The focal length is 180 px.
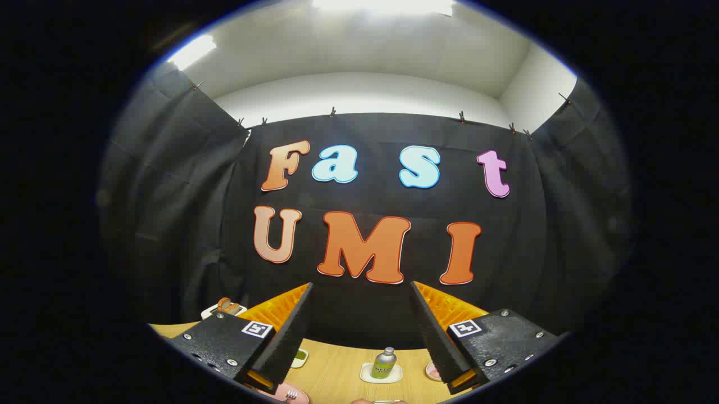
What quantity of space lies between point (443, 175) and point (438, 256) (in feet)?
1.352

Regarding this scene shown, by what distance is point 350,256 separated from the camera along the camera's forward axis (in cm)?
75.3

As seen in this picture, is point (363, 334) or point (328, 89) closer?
point (363, 334)

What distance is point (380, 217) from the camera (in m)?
0.776

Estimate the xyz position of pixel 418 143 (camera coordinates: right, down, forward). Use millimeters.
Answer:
(277, -386, 852)

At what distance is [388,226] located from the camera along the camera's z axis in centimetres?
75.7

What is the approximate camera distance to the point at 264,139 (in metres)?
1.044

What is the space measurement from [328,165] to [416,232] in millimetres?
559

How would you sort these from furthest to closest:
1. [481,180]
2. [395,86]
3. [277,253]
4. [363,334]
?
[395,86] → [277,253] → [481,180] → [363,334]

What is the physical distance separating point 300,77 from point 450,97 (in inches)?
62.29

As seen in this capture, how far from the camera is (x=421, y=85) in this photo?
1.288 metres

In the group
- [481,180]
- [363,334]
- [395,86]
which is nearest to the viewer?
[363,334]

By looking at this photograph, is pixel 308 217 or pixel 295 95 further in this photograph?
pixel 295 95

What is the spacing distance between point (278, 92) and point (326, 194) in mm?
1601

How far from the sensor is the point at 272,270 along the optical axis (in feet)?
2.631

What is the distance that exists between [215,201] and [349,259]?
35.66 inches

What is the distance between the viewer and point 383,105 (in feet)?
4.055

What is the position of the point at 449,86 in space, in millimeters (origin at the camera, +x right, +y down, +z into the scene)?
(854, -1417, 1279)

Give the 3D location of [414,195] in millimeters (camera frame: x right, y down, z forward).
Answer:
(220, -70, 776)

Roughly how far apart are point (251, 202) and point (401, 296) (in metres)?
0.967

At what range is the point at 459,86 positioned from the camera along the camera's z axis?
1275mm

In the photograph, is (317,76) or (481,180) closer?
(481,180)

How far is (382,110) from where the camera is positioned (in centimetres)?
122.3
